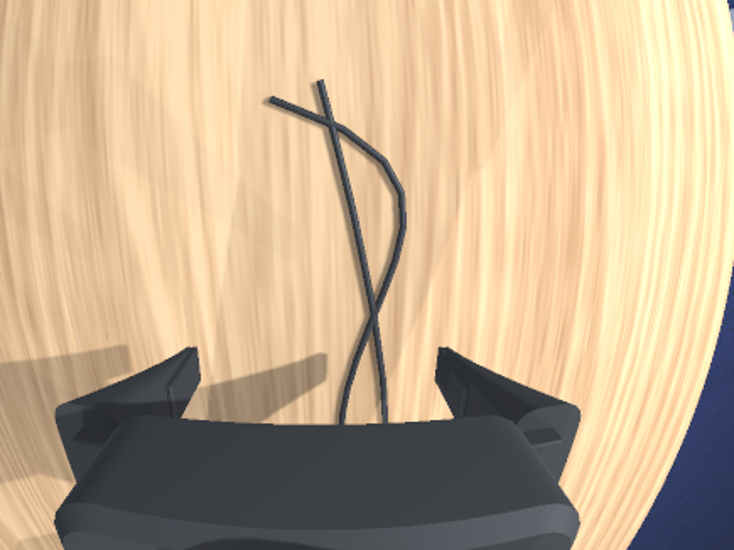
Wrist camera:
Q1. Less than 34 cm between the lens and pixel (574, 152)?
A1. yes

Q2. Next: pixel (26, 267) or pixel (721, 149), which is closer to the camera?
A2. pixel (26, 267)

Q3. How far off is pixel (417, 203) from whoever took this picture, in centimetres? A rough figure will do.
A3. approx. 16 cm

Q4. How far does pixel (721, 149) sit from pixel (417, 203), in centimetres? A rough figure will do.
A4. approx. 20 cm

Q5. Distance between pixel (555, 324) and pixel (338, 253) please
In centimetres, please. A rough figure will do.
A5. approx. 11 cm

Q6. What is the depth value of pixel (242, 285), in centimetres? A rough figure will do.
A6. approx. 16 cm

